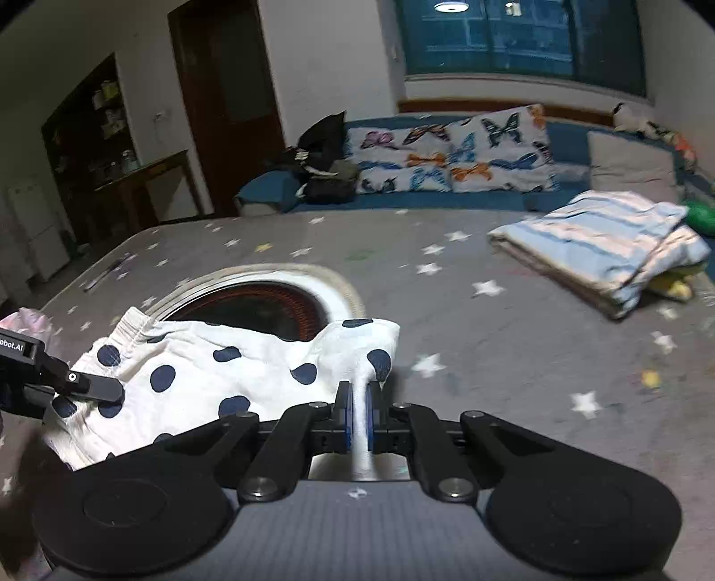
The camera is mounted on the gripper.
Input: Determine the distance from the spotted garment at (214, 371) to pixel (280, 386). I need it in mm. Answer in a sentence. If something is missing from the image, reply "unknown".
Output: It's about 44 mm.
Input: Locate the star-print bed with one point. If something is missing from the image, reply "unknown".
Output: (491, 339)
